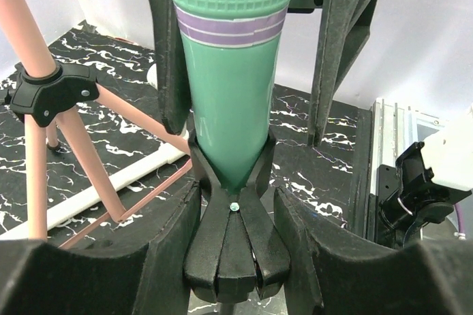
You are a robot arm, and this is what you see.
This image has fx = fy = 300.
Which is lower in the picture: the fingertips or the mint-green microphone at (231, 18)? The fingertips are lower in the picture.
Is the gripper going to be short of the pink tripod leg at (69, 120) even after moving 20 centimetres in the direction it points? no
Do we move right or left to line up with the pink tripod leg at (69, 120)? I'd say left.
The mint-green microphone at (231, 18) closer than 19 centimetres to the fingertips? yes
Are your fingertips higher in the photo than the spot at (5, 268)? Yes.
